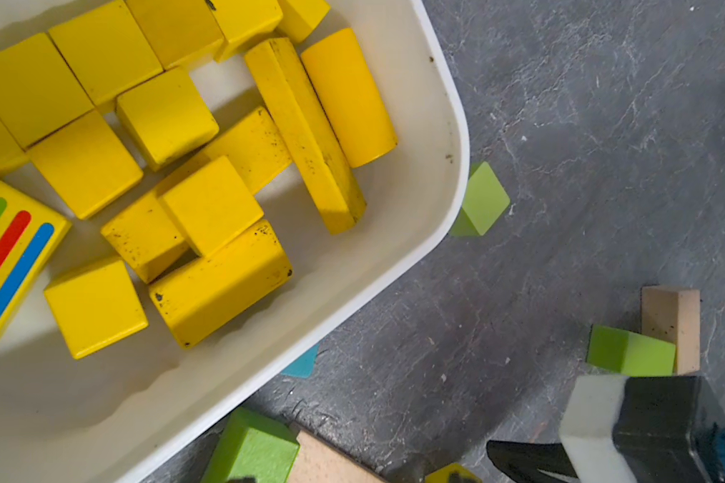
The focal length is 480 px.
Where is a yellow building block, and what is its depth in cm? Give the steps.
Pixel: (99, 43)
Opposite edges: (72, 70), (140, 30)
Size in pixels = √((140 − 72)² + (70 − 30)²) = 79 px
Physical size ≈ 3.0 cm
Distance from the camera = focal length × physical size / size in pixels = 480 × 3.0 / 79 = 18.2 cm
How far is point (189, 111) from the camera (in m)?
0.20
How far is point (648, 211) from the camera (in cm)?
38.6
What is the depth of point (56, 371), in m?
0.20
